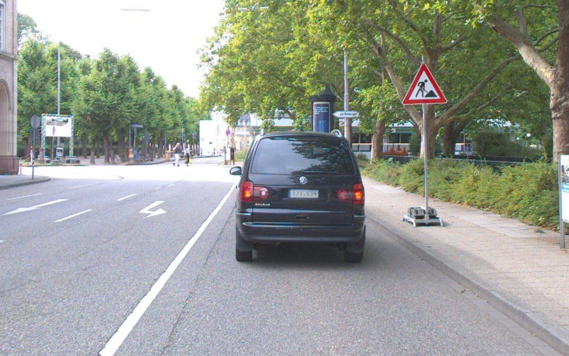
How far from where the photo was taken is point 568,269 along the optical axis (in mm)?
8534

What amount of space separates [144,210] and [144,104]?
54.1 m

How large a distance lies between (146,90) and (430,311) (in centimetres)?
7382

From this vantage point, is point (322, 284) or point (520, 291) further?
point (322, 284)

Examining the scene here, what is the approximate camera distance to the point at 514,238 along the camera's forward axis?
37.3ft

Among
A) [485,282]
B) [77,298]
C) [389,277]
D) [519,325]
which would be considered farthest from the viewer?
[389,277]

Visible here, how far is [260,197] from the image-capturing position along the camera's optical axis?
8813 millimetres

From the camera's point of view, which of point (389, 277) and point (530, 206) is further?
point (530, 206)

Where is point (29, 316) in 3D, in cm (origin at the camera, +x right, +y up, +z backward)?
(-225, -117, -645)

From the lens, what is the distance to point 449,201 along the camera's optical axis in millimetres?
19270

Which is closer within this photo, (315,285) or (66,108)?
(315,285)

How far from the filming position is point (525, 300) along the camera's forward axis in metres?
7.01

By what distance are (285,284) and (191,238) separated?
4.22 metres

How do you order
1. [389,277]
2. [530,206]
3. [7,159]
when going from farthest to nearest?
[7,159]
[530,206]
[389,277]

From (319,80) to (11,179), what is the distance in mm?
16115

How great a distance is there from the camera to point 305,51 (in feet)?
128

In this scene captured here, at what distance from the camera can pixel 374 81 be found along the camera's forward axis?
3921cm

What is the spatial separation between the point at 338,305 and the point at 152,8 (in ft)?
109

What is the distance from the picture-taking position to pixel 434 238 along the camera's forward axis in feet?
38.3

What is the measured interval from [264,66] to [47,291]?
3551cm

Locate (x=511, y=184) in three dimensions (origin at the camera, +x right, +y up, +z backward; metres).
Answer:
(4.51, -0.11, -14.46)

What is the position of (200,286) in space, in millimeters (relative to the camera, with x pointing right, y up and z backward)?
(-923, -1141, -8059)

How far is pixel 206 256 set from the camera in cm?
1023
